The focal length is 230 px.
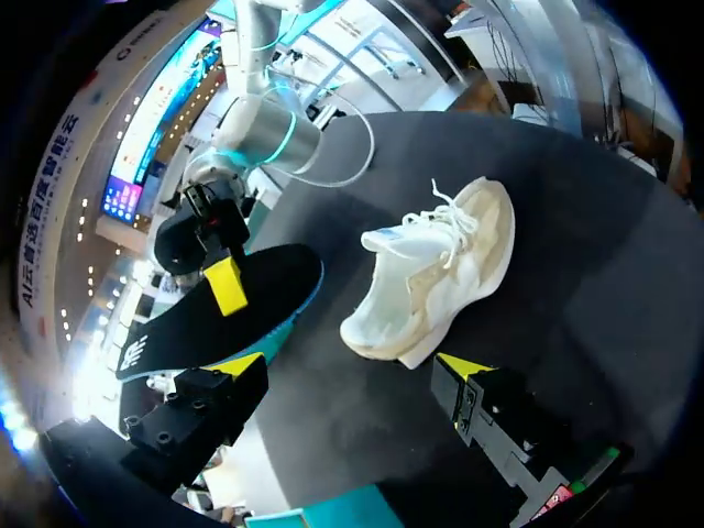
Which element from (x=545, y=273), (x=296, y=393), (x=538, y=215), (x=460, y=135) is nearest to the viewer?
(x=545, y=273)

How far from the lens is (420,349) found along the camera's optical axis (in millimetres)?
288

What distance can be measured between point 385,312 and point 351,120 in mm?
794

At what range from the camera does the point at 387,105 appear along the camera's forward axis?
2037 mm

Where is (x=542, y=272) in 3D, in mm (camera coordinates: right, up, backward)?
(238, -4, -215)

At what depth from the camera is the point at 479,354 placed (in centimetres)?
24.6

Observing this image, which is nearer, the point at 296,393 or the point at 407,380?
the point at 407,380

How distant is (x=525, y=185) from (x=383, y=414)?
1.338 ft

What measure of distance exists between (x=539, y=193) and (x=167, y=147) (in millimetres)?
7715

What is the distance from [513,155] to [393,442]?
0.490 meters

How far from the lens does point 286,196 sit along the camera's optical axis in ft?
3.079

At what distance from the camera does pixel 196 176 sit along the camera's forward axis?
0.789 ft

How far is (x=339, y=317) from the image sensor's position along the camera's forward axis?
453 millimetres

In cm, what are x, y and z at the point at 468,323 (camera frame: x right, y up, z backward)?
(15.4, -7.2, -27.2)

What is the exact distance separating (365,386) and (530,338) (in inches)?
10.31

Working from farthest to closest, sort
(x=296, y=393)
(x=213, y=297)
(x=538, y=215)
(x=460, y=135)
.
(x=296, y=393) > (x=460, y=135) > (x=538, y=215) > (x=213, y=297)

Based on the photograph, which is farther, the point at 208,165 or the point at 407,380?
the point at 407,380

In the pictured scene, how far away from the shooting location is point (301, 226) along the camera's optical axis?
712mm

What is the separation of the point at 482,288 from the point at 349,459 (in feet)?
1.164

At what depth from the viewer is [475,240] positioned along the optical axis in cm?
23.6

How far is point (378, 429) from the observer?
0.983ft

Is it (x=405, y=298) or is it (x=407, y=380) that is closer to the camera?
(x=405, y=298)

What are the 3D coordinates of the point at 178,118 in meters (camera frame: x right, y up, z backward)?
(-4.639, 4.087, -3.982)
